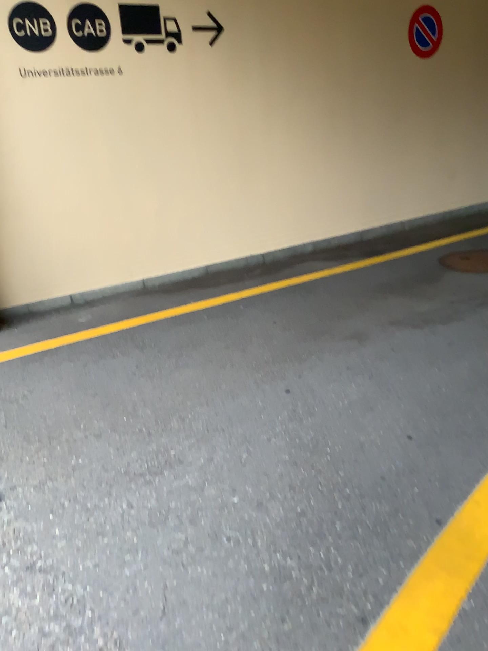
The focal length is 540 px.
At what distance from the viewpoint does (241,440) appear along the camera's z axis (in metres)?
2.38

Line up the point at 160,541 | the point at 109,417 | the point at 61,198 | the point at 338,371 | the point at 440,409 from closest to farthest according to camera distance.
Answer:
1. the point at 160,541
2. the point at 440,409
3. the point at 109,417
4. the point at 338,371
5. the point at 61,198

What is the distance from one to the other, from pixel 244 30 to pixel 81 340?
9.88ft

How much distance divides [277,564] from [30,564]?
819 millimetres

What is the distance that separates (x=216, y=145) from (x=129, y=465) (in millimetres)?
3351

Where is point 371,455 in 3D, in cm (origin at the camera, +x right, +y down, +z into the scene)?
(52, 56, 219)

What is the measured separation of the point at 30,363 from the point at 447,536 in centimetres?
260

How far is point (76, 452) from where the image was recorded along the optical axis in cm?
238

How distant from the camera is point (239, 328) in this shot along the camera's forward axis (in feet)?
12.2

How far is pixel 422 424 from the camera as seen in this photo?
2.38 meters

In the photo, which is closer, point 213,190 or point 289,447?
point 289,447

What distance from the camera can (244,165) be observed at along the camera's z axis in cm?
498

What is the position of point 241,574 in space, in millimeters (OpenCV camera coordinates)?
(-4, 793, 1666)

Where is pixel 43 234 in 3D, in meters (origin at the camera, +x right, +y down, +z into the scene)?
(-1.58, -0.67, 4.26)

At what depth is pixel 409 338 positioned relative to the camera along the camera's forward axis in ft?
10.9

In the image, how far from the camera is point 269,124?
4.99 metres

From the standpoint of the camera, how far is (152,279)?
15.8 feet

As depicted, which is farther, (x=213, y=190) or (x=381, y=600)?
(x=213, y=190)

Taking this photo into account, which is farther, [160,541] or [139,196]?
[139,196]

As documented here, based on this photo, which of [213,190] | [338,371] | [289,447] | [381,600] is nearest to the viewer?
[381,600]

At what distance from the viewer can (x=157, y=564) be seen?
174 cm

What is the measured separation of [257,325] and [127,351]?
0.90 metres

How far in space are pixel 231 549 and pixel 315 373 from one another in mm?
1330
